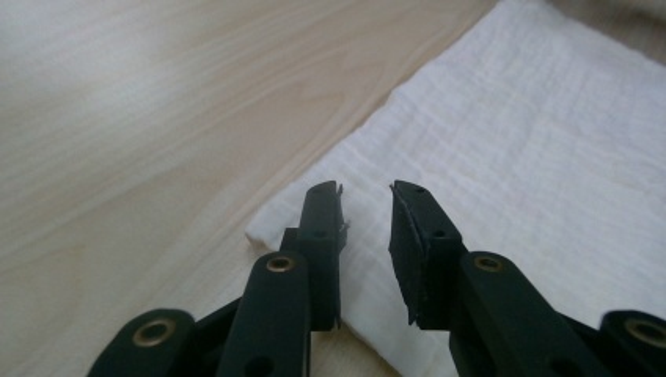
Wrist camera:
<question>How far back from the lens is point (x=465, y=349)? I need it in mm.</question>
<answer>roughly 66 mm</answer>
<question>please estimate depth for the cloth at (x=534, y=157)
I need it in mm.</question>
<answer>roughly 180 mm</answer>
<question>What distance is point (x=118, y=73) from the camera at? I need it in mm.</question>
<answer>roughly 170 mm</answer>
